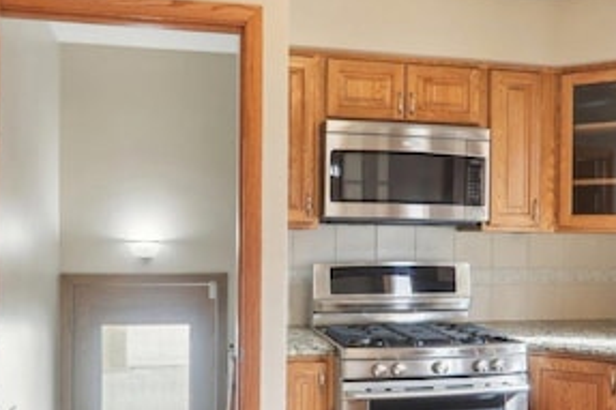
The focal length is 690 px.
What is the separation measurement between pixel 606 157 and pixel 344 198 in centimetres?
123

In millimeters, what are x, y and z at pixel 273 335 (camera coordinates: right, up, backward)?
(-118, -468, -2454)

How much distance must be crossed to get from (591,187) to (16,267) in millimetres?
2517

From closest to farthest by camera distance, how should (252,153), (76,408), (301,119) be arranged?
(252,153) → (301,119) → (76,408)

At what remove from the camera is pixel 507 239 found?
347 centimetres

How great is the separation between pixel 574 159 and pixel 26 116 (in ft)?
8.40

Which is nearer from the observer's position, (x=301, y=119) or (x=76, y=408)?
(x=301, y=119)

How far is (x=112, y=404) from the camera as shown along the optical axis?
13.6ft

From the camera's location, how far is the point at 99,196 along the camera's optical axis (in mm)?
4245

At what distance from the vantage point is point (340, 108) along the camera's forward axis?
3.06 meters

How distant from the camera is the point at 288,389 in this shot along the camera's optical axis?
2679 mm

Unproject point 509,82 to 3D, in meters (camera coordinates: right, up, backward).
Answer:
(0.95, 0.57, -3.22)

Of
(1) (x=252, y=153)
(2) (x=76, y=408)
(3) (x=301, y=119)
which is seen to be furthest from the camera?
(2) (x=76, y=408)

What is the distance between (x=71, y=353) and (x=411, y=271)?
2103 mm

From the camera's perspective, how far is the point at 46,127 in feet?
12.7

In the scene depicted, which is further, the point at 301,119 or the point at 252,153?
the point at 301,119

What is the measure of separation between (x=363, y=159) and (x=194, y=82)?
1808 millimetres

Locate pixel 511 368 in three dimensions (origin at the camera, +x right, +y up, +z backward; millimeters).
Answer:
(829, -663, -2739)

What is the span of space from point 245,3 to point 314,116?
688mm

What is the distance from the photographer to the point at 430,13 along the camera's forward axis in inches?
124

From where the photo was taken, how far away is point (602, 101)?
315cm

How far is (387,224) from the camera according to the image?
10.7 feet

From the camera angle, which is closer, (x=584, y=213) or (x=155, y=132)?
(x=584, y=213)
